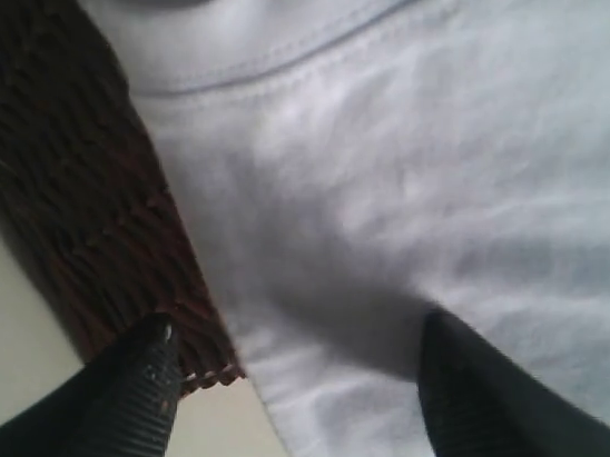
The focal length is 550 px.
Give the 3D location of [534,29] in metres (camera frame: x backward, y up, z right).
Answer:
(-0.092, 0.033, 0.039)

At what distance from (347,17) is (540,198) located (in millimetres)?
52

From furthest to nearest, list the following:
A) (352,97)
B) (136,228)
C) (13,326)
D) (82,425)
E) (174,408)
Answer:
(13,326) → (136,228) → (174,408) → (352,97) → (82,425)

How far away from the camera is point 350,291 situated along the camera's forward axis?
0.116 metres

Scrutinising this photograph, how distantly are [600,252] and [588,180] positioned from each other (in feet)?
0.051

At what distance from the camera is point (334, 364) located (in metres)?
0.128

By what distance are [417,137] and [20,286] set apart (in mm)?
270

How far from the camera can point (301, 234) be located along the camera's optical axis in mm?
110

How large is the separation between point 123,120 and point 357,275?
0.420 ft

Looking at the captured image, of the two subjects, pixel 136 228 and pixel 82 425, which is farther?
pixel 136 228

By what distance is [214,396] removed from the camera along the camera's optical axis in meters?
0.366

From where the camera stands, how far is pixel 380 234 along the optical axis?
11.0cm

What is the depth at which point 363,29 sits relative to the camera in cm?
8.9

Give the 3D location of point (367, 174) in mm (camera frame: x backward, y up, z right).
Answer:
(-104, 10, 12)

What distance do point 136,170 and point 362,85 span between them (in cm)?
14.1

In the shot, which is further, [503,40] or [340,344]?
[340,344]

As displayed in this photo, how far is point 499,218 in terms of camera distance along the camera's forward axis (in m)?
0.110

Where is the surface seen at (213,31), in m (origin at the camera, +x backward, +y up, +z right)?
(-0.090, 0.033, -0.015)

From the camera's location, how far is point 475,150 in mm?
103

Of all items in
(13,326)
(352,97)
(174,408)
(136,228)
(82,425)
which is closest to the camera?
(82,425)

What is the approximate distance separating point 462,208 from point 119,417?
7.2 centimetres

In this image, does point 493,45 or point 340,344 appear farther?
point 340,344

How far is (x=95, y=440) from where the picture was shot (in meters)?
0.076
